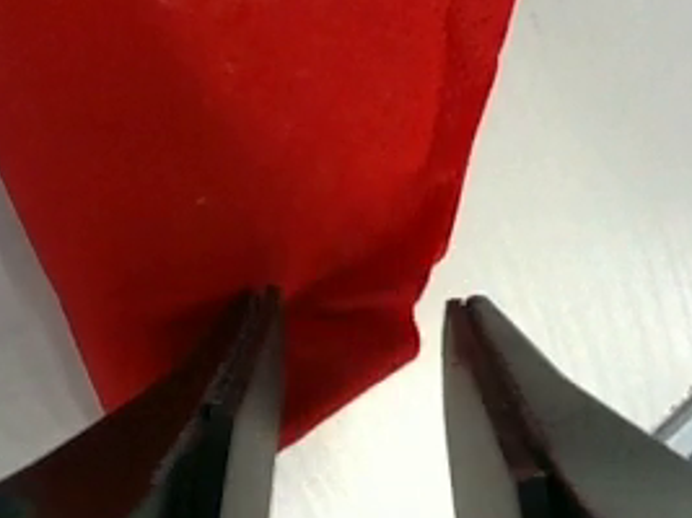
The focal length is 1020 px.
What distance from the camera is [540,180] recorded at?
0.191 metres

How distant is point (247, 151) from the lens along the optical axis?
154mm

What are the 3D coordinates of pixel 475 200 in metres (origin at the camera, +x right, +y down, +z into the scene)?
(0.024, -0.011, 0.184)

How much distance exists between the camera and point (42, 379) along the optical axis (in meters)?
0.152

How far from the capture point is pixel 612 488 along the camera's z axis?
8.1cm

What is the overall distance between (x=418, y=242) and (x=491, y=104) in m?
0.028

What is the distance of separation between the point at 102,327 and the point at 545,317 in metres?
0.090

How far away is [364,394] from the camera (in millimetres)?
184

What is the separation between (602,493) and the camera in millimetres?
79

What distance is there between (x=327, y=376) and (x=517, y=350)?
5.9cm

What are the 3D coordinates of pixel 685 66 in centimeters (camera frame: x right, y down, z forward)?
(6.9, -3.9, 20.3)

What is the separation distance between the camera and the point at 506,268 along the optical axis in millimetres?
193

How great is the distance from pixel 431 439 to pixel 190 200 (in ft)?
0.237

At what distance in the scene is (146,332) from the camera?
0.509ft

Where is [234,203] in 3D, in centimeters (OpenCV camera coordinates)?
(-1.7, -0.9, 15.6)

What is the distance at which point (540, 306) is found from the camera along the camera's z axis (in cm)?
20.0

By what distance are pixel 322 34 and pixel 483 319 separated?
0.052 m

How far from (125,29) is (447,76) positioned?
55 mm
